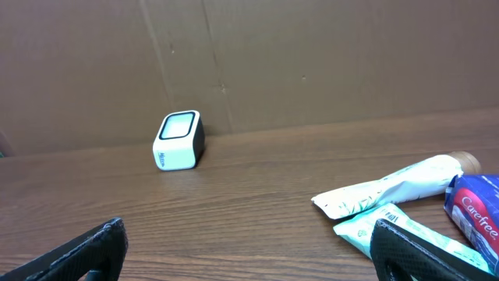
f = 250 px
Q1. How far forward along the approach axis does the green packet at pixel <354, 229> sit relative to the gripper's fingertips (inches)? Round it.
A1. about 6 inches

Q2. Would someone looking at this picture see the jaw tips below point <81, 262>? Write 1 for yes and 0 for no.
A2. 0

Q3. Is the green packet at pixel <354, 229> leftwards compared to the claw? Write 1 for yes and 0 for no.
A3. 0

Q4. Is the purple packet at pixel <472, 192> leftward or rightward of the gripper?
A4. right

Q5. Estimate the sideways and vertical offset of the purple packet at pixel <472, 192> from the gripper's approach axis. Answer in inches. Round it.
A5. 9 inches right, 3 inches down

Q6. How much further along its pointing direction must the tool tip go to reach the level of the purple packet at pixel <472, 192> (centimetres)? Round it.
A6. about 14 centimetres

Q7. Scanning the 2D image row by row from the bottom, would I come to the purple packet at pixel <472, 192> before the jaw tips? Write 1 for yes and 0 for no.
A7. 0

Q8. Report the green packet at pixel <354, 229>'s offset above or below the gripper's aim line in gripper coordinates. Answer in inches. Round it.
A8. 6 inches down

